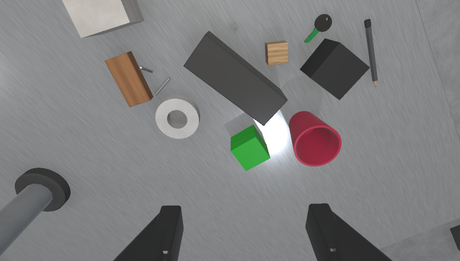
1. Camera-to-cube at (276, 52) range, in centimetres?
approximately 33.2cm
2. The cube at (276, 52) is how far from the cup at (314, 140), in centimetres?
approximately 15.4cm
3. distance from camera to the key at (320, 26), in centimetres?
approximately 34.0cm
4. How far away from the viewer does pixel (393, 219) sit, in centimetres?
approximately 50.2cm
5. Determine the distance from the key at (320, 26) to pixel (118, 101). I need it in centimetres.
approximately 32.6cm
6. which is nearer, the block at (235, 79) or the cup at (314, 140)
the block
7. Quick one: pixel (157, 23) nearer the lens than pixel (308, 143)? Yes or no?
yes
